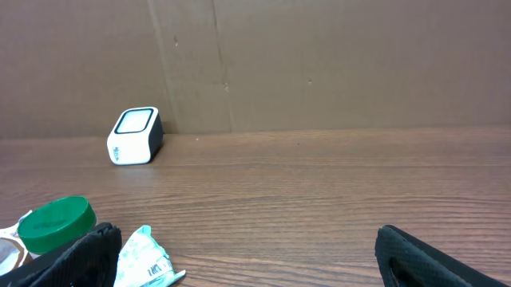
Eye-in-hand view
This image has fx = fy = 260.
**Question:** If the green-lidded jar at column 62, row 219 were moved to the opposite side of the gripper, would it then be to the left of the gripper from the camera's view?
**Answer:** no

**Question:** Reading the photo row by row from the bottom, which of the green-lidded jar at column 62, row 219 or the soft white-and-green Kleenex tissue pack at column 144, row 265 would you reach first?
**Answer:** the soft white-and-green Kleenex tissue pack

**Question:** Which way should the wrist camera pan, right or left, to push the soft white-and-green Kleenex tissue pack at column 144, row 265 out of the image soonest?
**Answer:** right

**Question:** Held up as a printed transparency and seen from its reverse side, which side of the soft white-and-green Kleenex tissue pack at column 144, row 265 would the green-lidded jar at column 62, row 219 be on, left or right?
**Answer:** right

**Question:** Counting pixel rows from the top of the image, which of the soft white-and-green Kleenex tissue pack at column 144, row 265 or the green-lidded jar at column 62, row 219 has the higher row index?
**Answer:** the soft white-and-green Kleenex tissue pack

